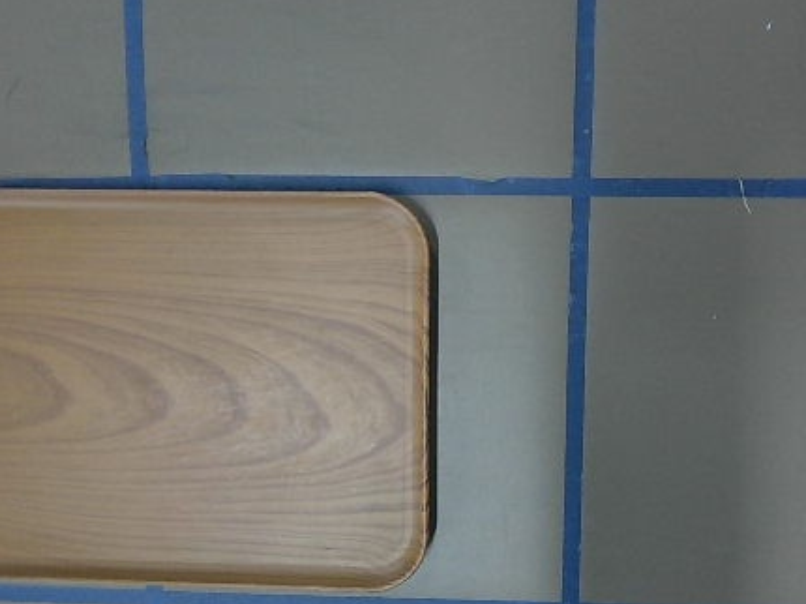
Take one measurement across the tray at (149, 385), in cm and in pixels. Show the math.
Real size ≈ 22.6 cm
Edges: (152, 582), (156, 192)
Size in pixels = √((156 - 152)² + (582 - 192)²) = 390 px
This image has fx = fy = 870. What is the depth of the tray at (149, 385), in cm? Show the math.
Depth = focal length × real size / size in pixels = 870 × 22.6 / 390 = 50.4 cm
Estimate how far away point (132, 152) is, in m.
0.478
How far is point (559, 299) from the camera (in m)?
0.478
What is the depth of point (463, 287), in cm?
47.9
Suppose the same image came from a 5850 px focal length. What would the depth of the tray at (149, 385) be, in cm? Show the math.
Depth = focal length × real size / size in pixels = 5850 × 22.6 / 390 = 339.0 cm
